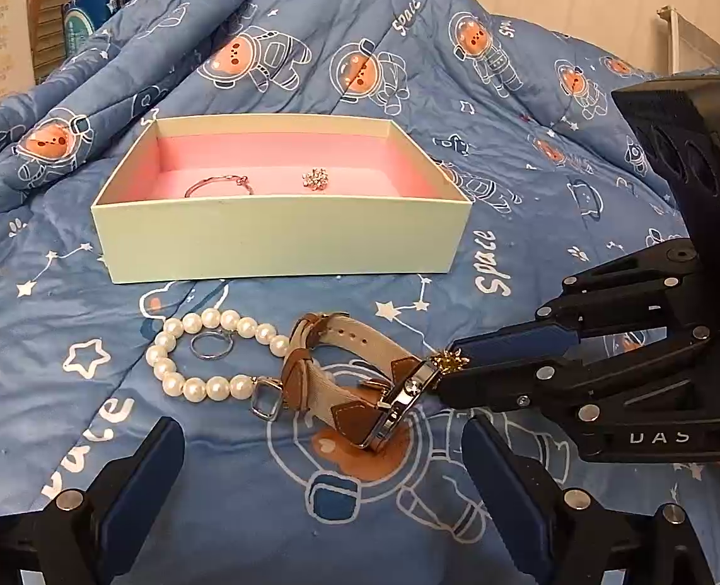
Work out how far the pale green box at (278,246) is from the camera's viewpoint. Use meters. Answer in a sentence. The pale green box at (278,246) appears at a camera distance of 0.193 m.
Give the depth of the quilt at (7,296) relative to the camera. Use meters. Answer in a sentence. The distance from the camera to the quilt at (7,296) is 0.145 m.
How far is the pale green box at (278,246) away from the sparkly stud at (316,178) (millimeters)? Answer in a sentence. The Euclidean distance from the pale green box at (278,246) to the sparkly stud at (316,178) measures 115 mm.
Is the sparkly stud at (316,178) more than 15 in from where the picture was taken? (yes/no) No.
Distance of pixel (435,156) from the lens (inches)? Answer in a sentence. From where the picture was taken, pixel (435,156) is about 15.2 in away.
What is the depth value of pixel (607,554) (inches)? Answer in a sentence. The range from the camera to pixel (607,554) is 2.0 in.
